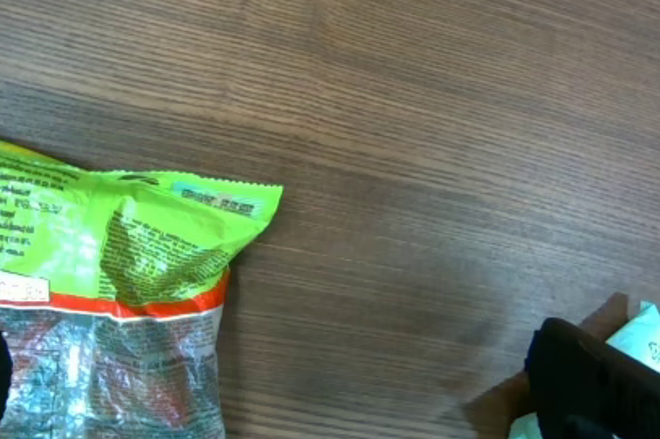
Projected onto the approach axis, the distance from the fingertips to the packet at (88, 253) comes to 10.3 cm.
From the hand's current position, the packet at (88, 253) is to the left.
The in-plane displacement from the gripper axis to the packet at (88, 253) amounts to 7.3 cm to the left and 5.4 cm down.
